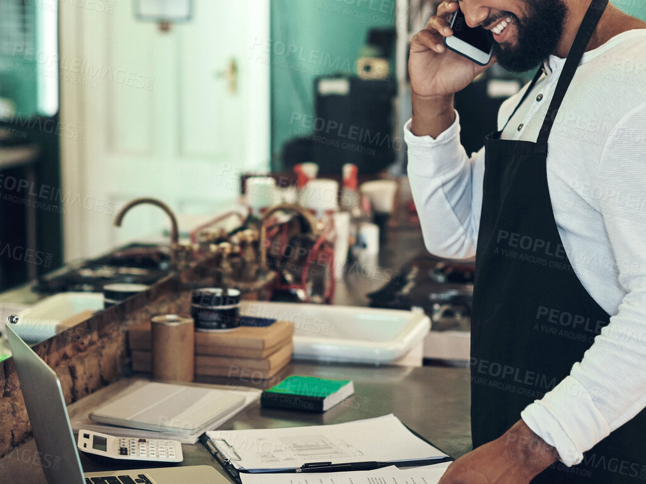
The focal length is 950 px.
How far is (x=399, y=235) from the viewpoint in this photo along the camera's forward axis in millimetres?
4012

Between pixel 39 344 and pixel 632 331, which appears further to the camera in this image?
pixel 39 344

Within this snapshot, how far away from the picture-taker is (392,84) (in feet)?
15.2

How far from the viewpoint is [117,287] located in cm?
220

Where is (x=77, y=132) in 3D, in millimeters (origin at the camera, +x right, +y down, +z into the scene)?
(-574, -257, 2197)

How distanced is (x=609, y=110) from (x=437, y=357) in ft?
4.47

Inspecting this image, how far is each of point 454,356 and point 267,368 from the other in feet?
2.41

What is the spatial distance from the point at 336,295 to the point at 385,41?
2.36 m

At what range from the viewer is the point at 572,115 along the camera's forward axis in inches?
57.8

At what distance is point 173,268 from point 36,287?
73cm

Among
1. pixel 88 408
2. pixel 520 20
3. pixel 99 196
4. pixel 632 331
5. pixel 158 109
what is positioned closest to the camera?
pixel 632 331

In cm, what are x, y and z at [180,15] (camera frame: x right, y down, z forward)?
(-55, -87, 362)

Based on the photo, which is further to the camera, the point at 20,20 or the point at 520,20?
the point at 20,20

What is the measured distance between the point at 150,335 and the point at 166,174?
4.32 ft

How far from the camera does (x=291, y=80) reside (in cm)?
502

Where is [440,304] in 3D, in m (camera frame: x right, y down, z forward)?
(0.35, 0.18, 2.84)

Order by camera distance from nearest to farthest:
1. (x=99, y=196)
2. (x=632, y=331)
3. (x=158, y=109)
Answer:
(x=632, y=331), (x=99, y=196), (x=158, y=109)

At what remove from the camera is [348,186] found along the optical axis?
3671 mm

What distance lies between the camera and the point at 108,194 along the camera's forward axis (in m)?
2.40

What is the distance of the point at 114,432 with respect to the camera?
173 centimetres

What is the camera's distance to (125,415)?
178 cm

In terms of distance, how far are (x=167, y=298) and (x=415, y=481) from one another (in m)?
1.15

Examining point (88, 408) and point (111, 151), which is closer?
point (88, 408)
